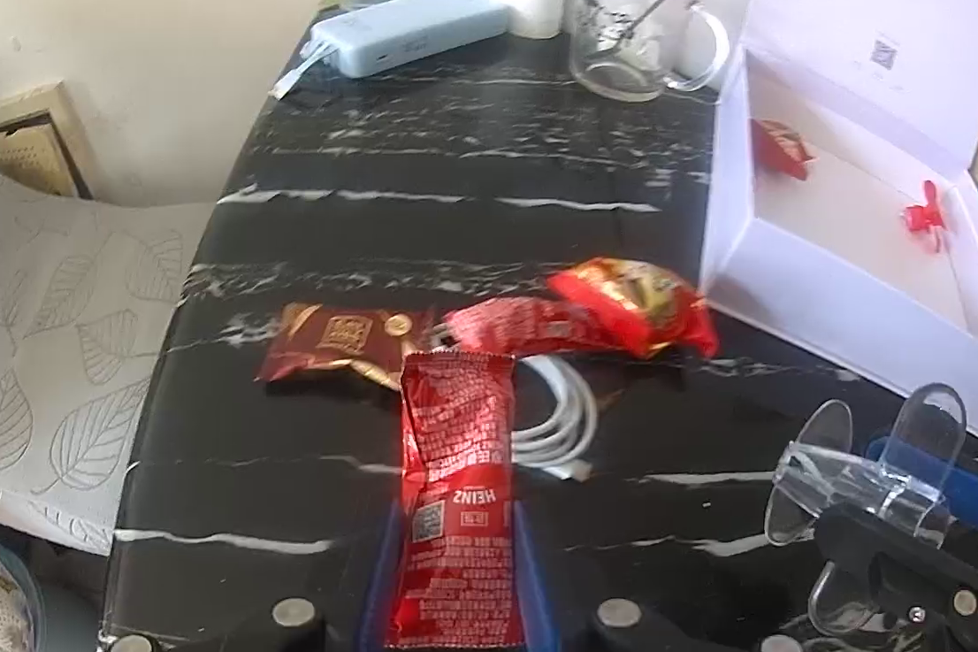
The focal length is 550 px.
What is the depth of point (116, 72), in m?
0.562
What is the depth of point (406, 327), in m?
0.225
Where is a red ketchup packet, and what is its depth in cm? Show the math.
Position in the image: (457, 398)
Endpoints: (401, 499), (510, 499)
Size in the image = 510 - 401 = 109 px
Physical size ~ 2.5 cm
Distance = focal length * physical size / size in the image = 550 * 2.5 / 109 = 12.6 cm
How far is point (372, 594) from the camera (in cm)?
8.4
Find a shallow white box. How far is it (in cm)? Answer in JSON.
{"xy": [855, 35], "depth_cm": 26.6}
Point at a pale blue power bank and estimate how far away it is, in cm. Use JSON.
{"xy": [374, 39], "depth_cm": 33.0}
